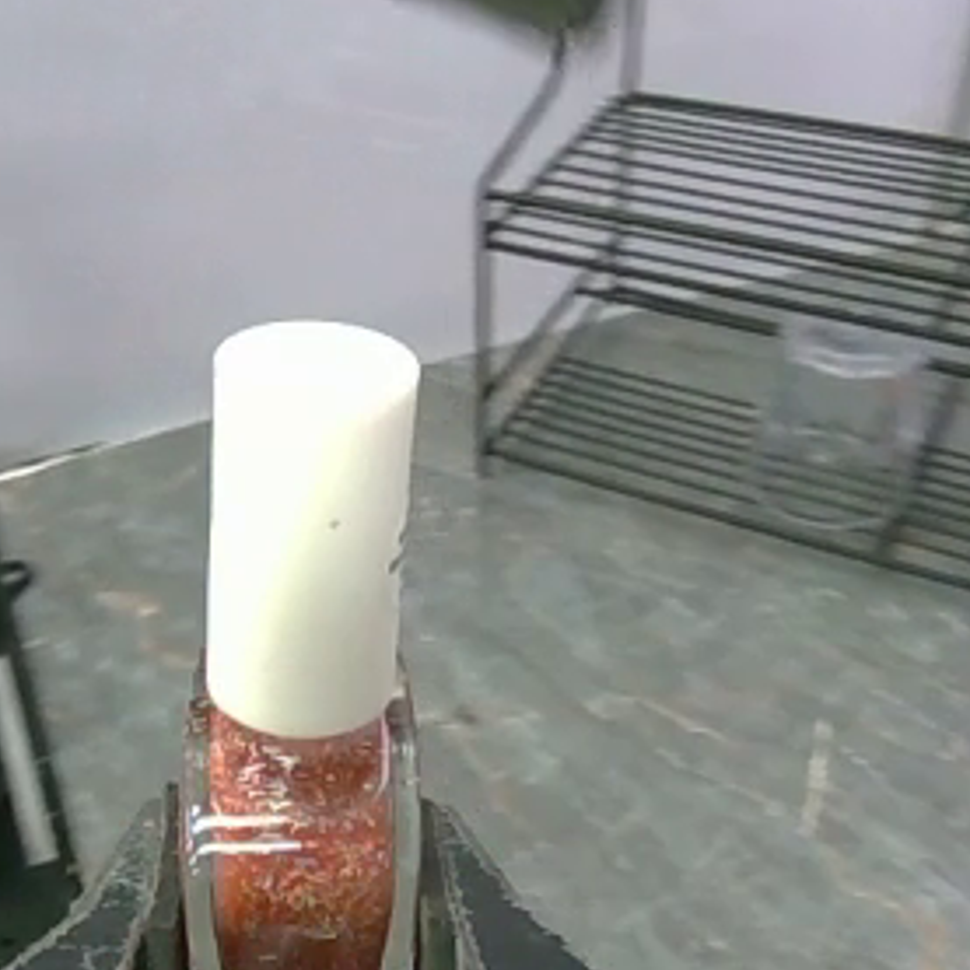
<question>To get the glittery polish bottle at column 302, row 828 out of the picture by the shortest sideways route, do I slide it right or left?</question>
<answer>Left.</answer>
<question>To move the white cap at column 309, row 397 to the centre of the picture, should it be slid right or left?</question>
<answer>Right.</answer>
